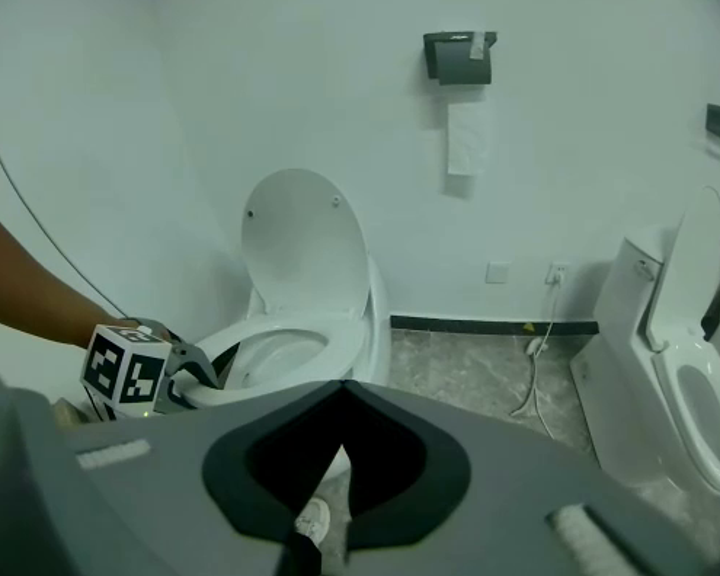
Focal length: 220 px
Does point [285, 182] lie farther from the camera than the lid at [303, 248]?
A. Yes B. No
B. No
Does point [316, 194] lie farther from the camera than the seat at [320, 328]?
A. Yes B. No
B. No
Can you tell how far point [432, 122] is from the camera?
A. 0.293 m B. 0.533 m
B. 0.533 m
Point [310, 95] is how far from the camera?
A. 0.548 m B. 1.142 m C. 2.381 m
A. 0.548 m
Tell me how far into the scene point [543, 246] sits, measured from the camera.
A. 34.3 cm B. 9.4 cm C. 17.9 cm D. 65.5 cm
D. 65.5 cm
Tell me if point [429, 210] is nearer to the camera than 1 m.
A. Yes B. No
A. Yes
